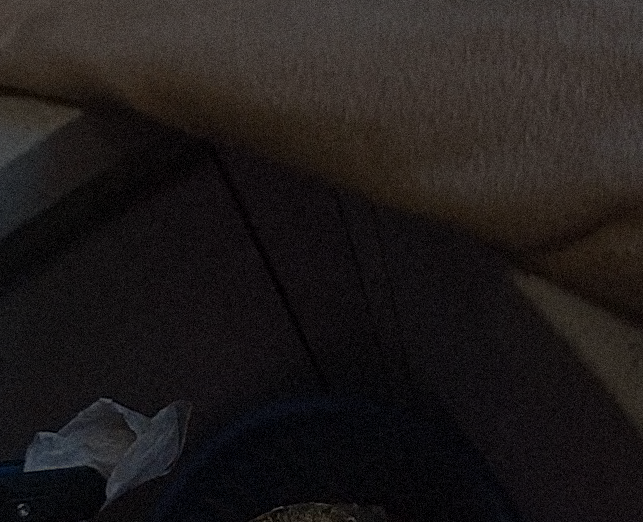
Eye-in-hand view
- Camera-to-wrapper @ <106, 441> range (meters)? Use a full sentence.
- The estimated depth of the wrapper @ <106, 441> from the camera is 0.20 m.
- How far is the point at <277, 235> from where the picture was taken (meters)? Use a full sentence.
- The estimated depth of the point at <277, 235> from the camera is 0.34 m.
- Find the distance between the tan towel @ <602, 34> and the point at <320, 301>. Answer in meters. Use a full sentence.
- A straight line from the tan towel @ <602, 34> to the point at <320, 301> would be 0.29 m long.
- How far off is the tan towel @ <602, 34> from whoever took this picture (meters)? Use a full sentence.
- Along the camera's viewing axis, the tan towel @ <602, 34> is 0.14 m out.
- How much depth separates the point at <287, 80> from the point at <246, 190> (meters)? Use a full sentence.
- From the viewpoint, the point at <246, 190> is farther than the point at <287, 80> by approximately 0.15 m.
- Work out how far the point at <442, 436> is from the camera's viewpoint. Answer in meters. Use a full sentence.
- Measured from the camera, the point at <442, 436> is 0.36 m away.
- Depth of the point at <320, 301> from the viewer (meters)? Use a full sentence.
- Along the camera's viewing axis, the point at <320, 301> is 0.40 m out.
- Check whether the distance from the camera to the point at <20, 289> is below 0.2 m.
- No
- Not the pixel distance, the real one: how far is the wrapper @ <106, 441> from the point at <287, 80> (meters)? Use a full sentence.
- Taking depth into account, the wrapper @ <106, 441> and the point at <287, 80> are 0.14 m apart.
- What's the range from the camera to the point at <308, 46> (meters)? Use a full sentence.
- The distance between the lens and the point at <308, 46> is 0.17 m.
